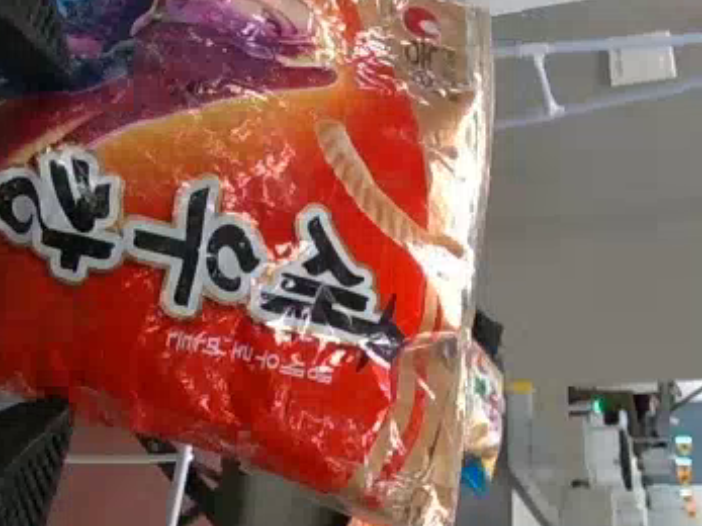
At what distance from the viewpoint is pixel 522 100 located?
1.387m

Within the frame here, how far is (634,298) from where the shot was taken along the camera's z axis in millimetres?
1587

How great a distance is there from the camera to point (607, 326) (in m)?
1.694

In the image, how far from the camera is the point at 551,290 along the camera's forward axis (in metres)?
1.596

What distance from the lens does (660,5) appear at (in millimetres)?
1555

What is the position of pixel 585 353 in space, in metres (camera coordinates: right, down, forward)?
(0.532, 0.204, 1.804)

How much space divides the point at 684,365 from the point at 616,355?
160 millimetres

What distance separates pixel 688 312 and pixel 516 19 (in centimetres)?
71.5

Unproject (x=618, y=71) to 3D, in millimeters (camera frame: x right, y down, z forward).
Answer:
(503, -361, 1477)

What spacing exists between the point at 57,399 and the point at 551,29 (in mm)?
1629

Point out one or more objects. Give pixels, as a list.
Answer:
- orange bag (300, 181)

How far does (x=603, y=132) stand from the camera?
1.376 meters

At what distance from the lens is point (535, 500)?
6141mm

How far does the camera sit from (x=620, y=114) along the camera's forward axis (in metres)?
1.373
